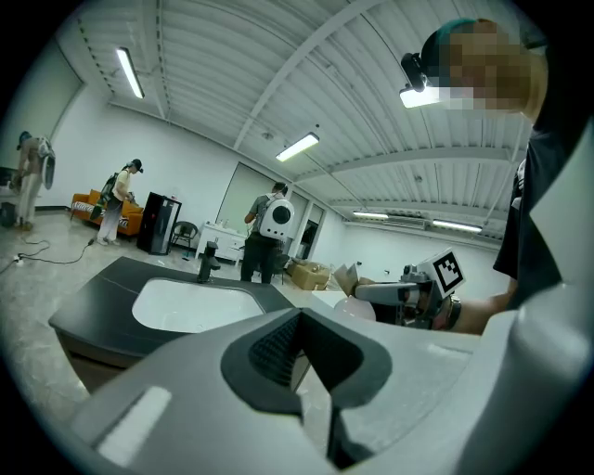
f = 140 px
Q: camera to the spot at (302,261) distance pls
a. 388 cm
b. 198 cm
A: a
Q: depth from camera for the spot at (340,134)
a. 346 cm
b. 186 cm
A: b
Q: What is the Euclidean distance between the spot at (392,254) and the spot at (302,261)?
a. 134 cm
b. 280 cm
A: b
